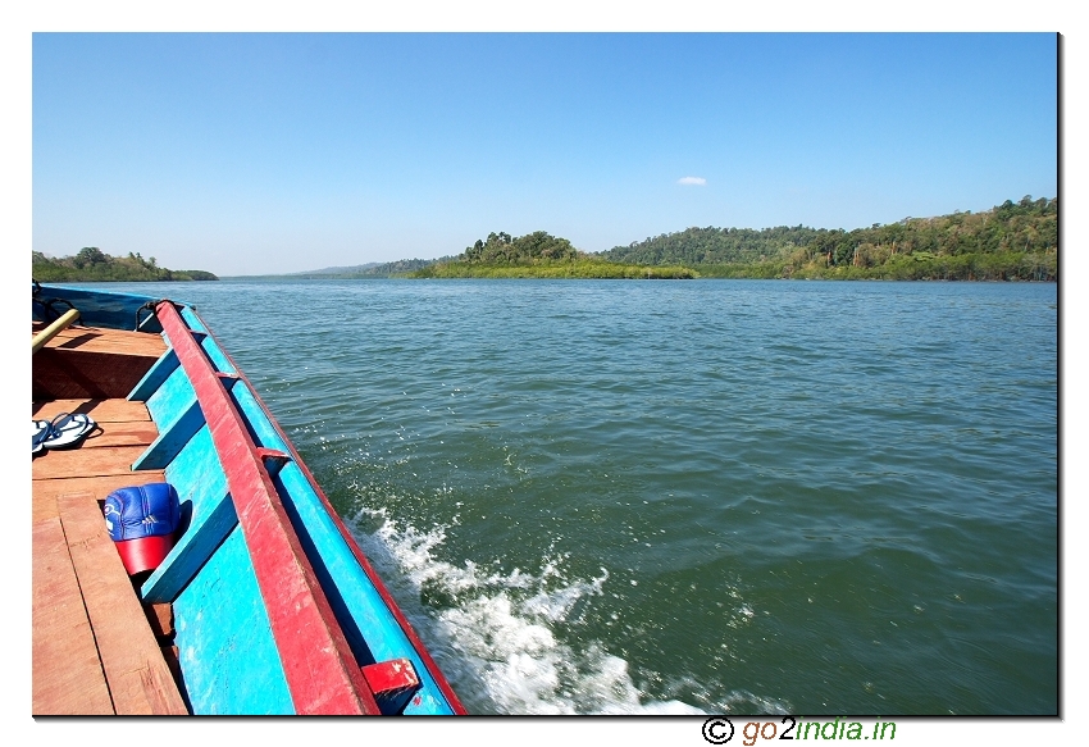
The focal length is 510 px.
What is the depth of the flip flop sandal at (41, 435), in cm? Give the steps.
Edges: (37, 420), (36, 455)
True span: about 23.3 cm
Span in pixels = sqrt((37 - 36)^2 + (455 - 420)^2) = 35 px
Depth = focal length * true span / span in pixels = 510 * 23.3 / 35 = 339.5 cm
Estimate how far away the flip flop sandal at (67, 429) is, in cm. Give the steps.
Edges: (43, 445), (94, 420)
True span: about 38.6 cm
Span in pixels = sqrt((94 - 43)^2 + (445 - 420)^2) = 57 px
Depth = focal length * true span / span in pixels = 510 * 38.6 / 57 = 345.4 cm
